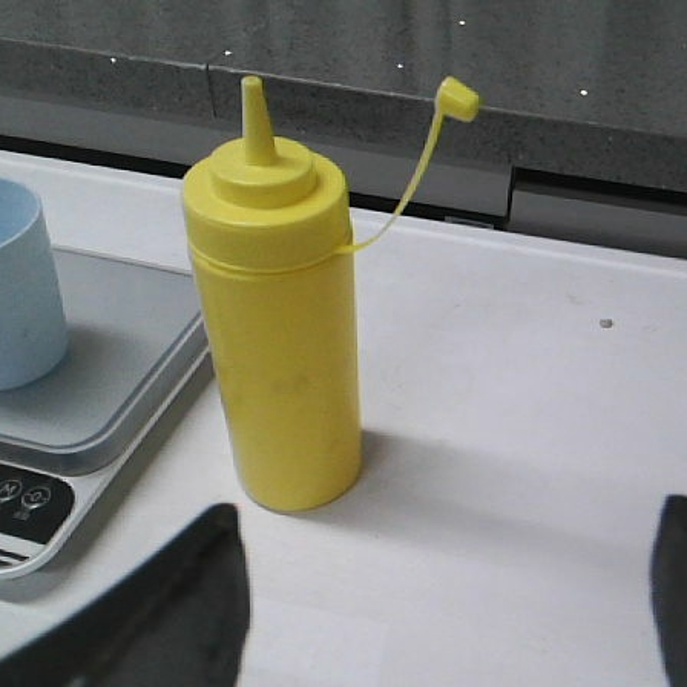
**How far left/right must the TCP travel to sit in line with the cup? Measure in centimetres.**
left: 20.1 centimetres

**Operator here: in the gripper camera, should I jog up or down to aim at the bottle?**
up

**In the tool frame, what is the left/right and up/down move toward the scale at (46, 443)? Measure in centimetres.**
left: 18.7 centimetres / down: 9.0 centimetres

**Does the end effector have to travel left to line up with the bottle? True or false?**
true

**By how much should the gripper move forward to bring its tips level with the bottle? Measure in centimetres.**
15.6 centimetres

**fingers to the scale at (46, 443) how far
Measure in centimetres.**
29.5 centimetres

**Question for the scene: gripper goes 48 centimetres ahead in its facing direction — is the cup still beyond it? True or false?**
false

